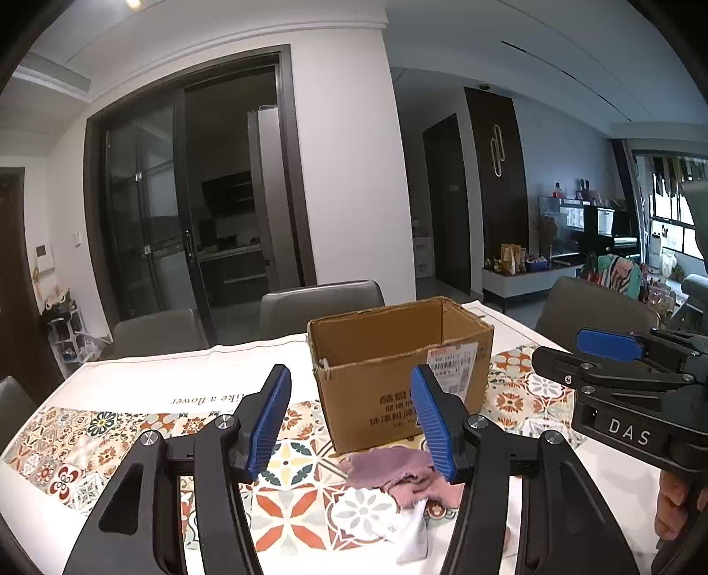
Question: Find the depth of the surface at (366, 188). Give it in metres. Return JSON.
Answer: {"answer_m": 1.41}

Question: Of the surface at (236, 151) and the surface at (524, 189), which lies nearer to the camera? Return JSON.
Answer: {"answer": "surface at (524, 189)"}

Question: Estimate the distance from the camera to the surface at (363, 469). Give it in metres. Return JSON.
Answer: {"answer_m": 0.28}

